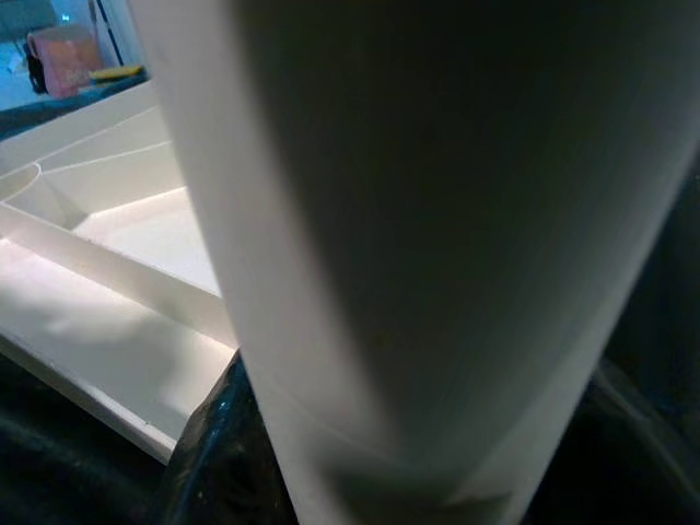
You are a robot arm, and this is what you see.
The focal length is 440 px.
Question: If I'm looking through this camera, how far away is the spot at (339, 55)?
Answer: 39 millimeters

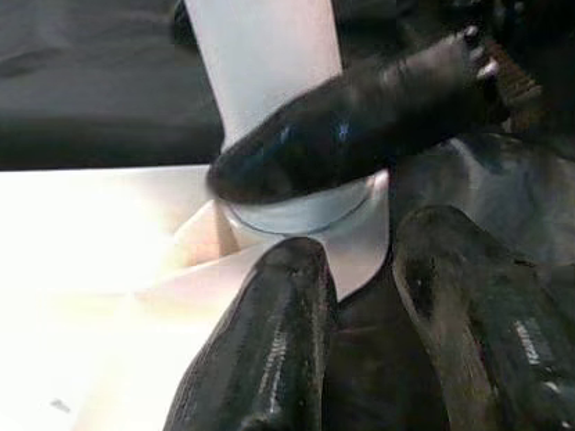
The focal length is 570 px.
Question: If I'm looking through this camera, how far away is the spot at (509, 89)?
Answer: 119 millimeters

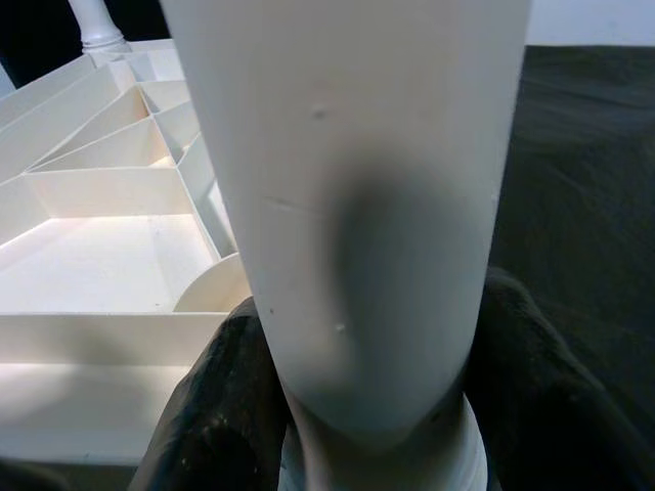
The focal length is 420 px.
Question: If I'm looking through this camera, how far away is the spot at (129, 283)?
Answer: 214 millimeters

